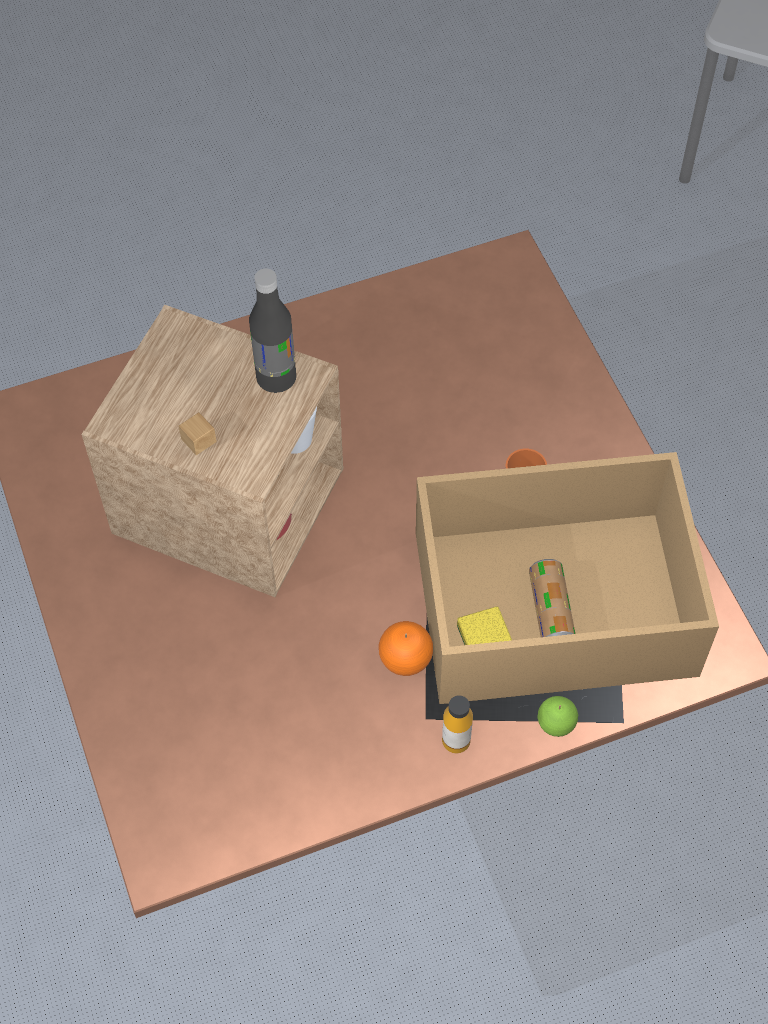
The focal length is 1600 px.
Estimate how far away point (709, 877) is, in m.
3.058
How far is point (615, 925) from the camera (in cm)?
301.2
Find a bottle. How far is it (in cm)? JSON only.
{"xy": [271, 336], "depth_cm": 224.5}
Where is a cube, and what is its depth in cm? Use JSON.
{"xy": [197, 433], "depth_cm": 228.2}
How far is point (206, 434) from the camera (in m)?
2.285
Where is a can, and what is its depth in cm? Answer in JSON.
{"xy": [551, 598], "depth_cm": 244.4}
